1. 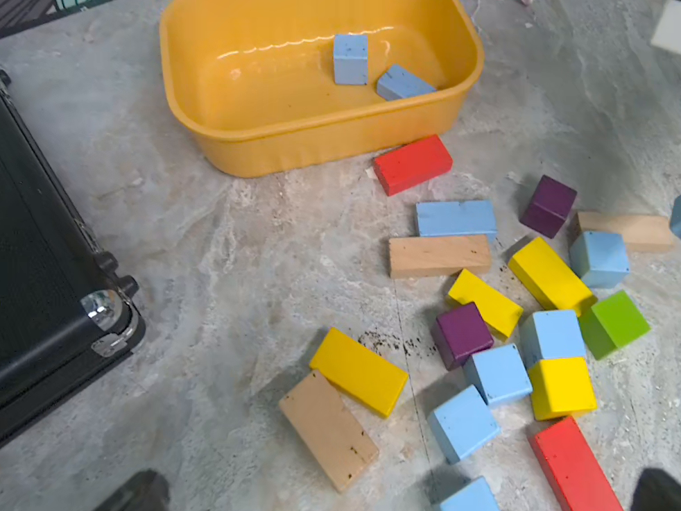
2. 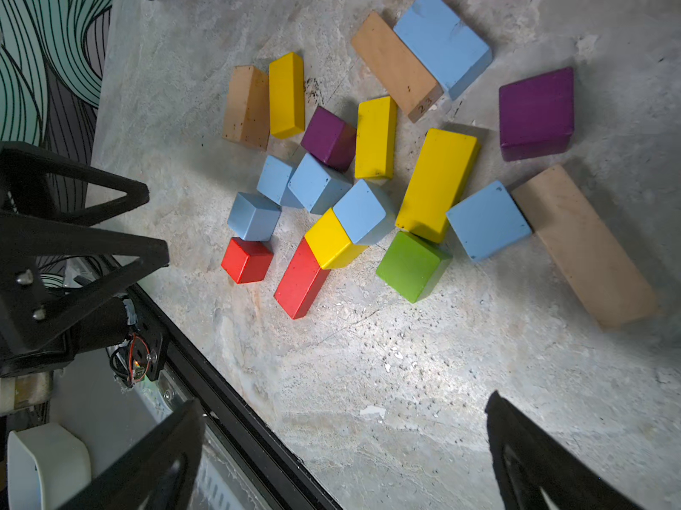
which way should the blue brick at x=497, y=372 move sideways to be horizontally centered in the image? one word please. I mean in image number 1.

Left.

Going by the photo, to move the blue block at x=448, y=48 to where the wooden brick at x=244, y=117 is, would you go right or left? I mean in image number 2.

Left.

